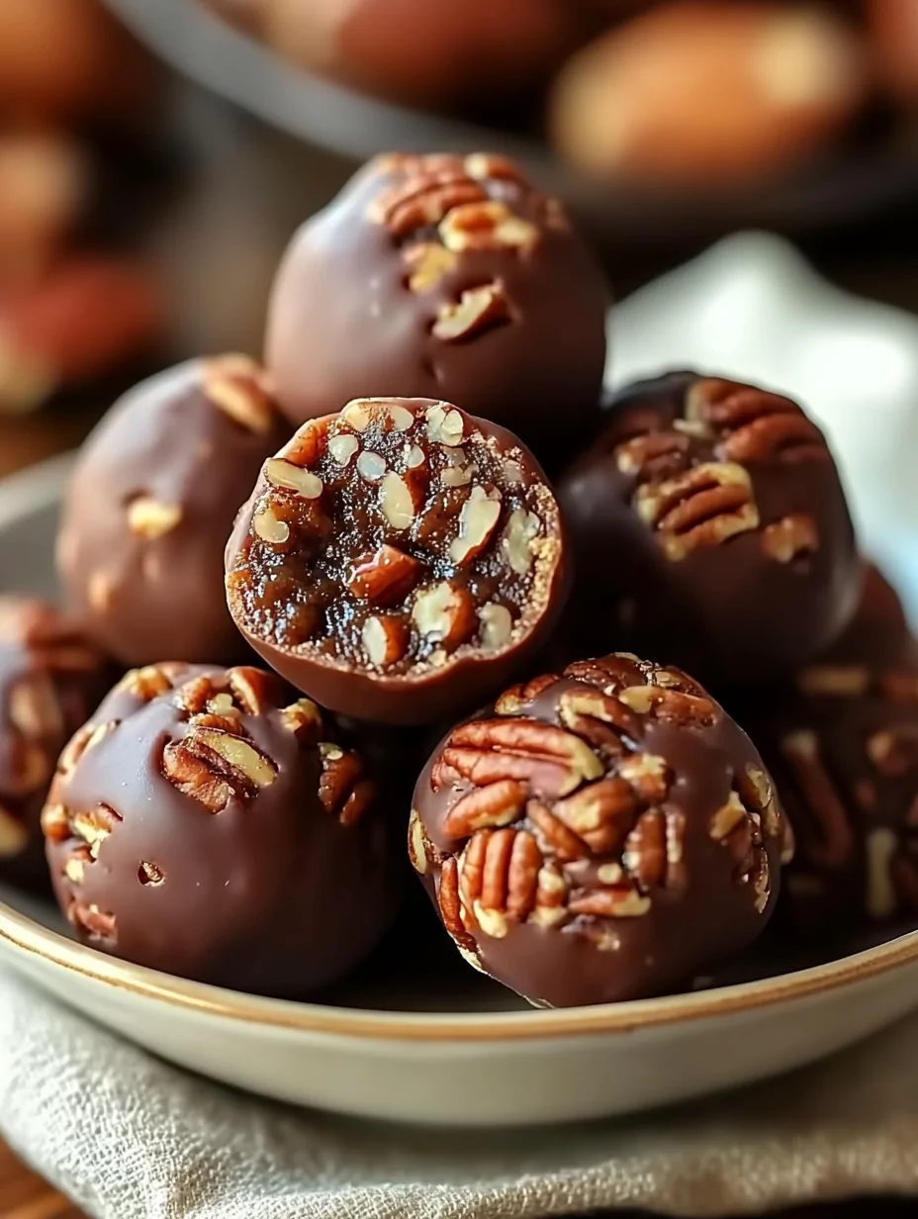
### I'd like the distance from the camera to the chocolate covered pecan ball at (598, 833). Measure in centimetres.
Estimated at 19.2 centimetres.

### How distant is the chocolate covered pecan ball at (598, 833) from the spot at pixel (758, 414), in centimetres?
That's roughly 5.4 centimetres.

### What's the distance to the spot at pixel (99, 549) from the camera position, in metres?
That's 0.233 metres.

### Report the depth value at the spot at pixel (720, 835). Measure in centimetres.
I'd say 19.5 centimetres.

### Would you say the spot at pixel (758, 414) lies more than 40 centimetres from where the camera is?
no

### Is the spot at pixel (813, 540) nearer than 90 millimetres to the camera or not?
no

